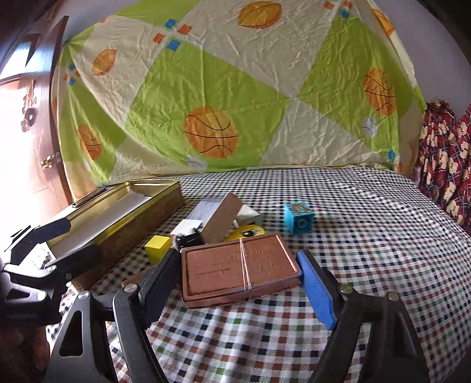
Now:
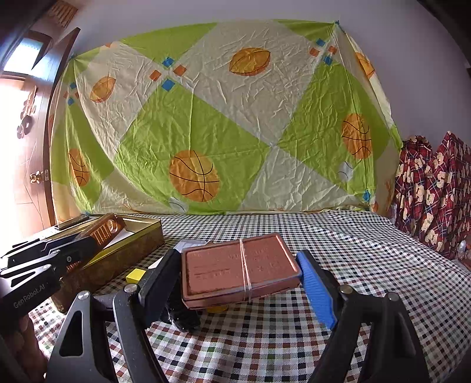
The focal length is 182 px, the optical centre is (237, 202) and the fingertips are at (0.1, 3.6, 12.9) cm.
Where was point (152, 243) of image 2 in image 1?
[172, 205]
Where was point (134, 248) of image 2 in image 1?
[154, 212]
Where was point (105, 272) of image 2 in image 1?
[125, 242]
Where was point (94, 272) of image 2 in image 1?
[113, 244]
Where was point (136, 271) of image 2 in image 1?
[155, 238]
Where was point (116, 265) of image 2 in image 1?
[136, 232]
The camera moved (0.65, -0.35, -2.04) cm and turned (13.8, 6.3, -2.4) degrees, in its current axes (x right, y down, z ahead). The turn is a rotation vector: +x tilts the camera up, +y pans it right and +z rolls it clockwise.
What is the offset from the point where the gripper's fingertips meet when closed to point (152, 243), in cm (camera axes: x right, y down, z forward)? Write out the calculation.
In image 1: (172, 205)
Lens distortion: too large to triangulate
Estimated depth ≈ 32.9 cm
Right of the camera ≈ -17.0 cm
Down from the camera ≈ 8.1 cm
Offset = (right, down, depth) - fingertips = (-17.0, 8.1, 32.9) - (0.1, 3.6, 12.9) = (-17.1, 4.5, 20.0) cm
Would the fingertips close on that exact spot? no
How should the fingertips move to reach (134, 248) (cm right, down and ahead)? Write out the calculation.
In image 1: (154, 212)
Lens distortion: too large to triangulate
Estimated depth ≈ 27.8 cm
Right of the camera ≈ -18.2 cm
Down from the camera ≈ 8.0 cm
Offset = (right, down, depth) - fingertips = (-18.2, 8.0, 27.8) - (0.1, 3.6, 12.9) = (-18.3, 4.4, 14.9) cm
Would the fingertips close on that exact spot? no
